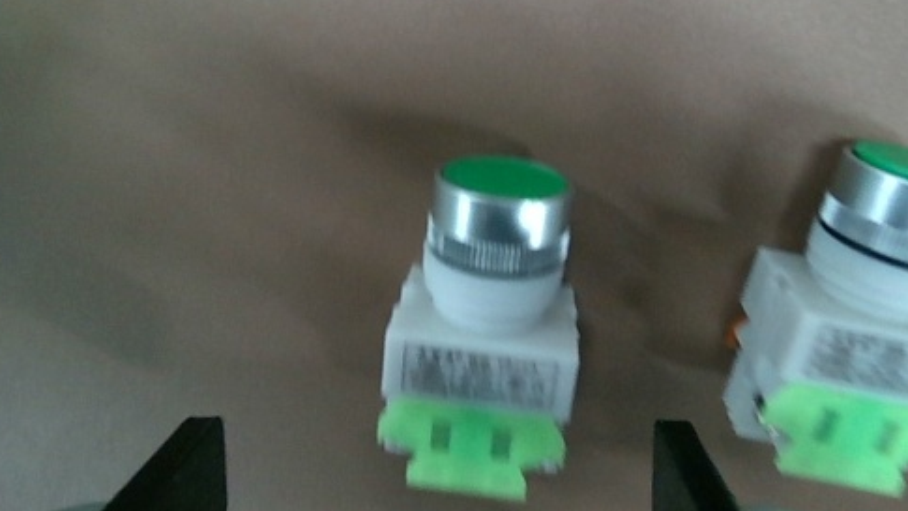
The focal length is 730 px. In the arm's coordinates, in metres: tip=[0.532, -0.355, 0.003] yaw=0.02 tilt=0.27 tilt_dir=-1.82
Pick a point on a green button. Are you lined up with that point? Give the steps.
Green button: at (899, 161)
Spot straight below the gripper: (441, 435)
Error right in the image ~ 0.088 m
Error up in the image ~ 0.067 m
Image right, in the arm's axes = (cos(yaw), sin(yaw)) = (cos(0.02), sin(0.02)) = (1.000, 0.020)
Image up, in the arm's axes = (-sin(yaw), cos(yaw)) = (-0.020, 1.000)
Move = error right * image right + error up * image up = 0.088 * (1.000, 0.020) + 0.067 * (-0.020, 1.000) = (0.087, 0.069) m
New position = tip + move = (0.532, -0.355) + (0.087, 0.069) = (0.619, -0.286) m
Distance to move = sqrt(0.087**2 + 0.069**2) = 0.111 m
Lined up (within 0.02 m)? 0.111 >= 0.02, so no
